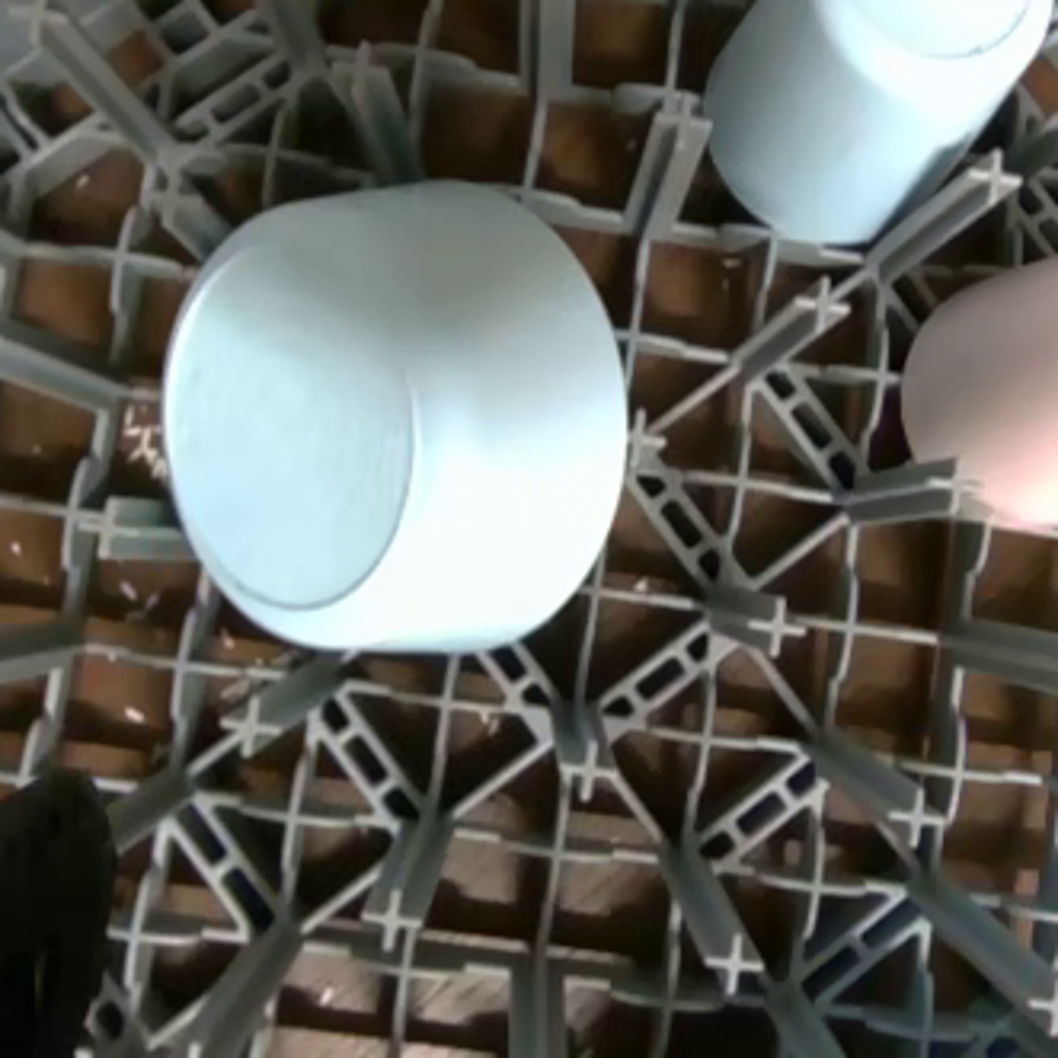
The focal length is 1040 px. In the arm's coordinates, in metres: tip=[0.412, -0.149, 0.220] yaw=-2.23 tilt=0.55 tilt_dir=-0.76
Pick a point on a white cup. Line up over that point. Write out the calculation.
White cup: pixel (394, 381)
Spot straight below the gripper: (559, 680)
Gap right in the picture ≈ -0.035 m
Gap up in the picture ≈ 0.066 m
Picture right, in the arm's axes = (cos(yaw), sin(yaw)) = (cos(-2.23), sin(-2.23)) = (-0.612, -0.790)
Picture up, in the arm's axes = (-sin(yaw), cos(yaw)) = (0.790, -0.612)
Move = gap right × picture right + gap up × picture up = -0.035 × (-0.612, -0.790) + 0.066 × (0.790, -0.612) = (0.074, -0.013) m
Target = tip + move = (0.412, -0.149) + (0.074, -0.013) = (0.486, -0.162) m
Length of the move = √(0.074² + (-0.013)²) = 0.075 m
Lined up to begin with (within 0.02 m)? 0.075 ≥ 0.02, so no
